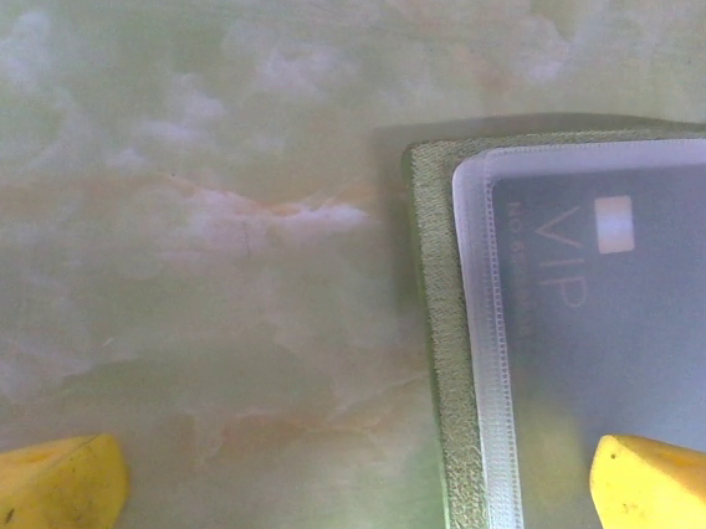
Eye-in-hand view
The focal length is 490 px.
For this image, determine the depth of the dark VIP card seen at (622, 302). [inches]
3.9 inches
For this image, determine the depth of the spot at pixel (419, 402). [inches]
4.1 inches
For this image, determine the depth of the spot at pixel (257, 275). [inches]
3.9 inches
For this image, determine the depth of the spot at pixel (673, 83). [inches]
4.6 inches
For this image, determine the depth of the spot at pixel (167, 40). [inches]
3.8 inches
